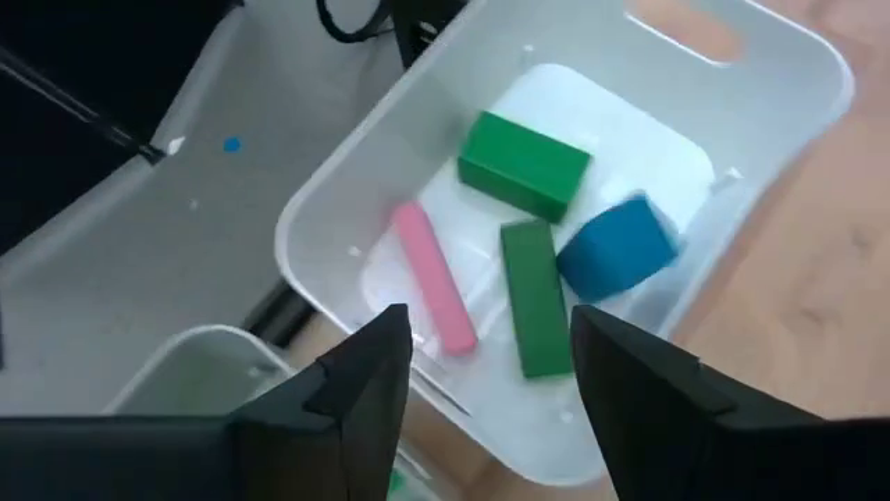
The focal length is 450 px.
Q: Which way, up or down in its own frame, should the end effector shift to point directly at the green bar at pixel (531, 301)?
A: down
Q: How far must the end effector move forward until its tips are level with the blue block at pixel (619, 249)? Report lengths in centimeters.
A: 6.8 cm
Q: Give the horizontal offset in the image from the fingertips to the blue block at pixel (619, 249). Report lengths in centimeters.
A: right 5.6 cm
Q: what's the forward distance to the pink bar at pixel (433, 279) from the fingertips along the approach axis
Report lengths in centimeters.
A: 9.9 cm
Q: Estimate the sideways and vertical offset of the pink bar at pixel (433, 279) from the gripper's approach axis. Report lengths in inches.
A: left 0.7 in, down 1.1 in
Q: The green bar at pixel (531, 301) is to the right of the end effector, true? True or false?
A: true
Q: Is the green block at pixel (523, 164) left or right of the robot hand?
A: right
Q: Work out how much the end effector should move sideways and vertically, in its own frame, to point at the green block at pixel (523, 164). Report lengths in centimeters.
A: right 2.5 cm, up 2.3 cm
